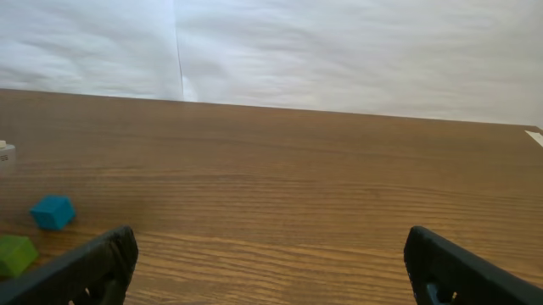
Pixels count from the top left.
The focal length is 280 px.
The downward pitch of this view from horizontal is 32°.
